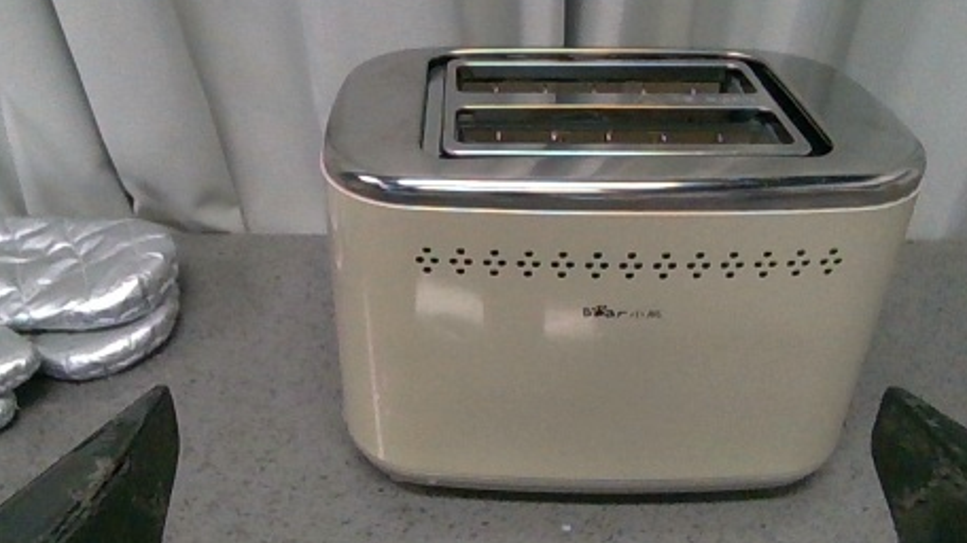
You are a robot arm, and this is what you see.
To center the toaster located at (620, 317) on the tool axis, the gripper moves 6.5 centimeters to the right and 13.7 centimeters down.
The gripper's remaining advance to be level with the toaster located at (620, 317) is 20.3 centimeters.
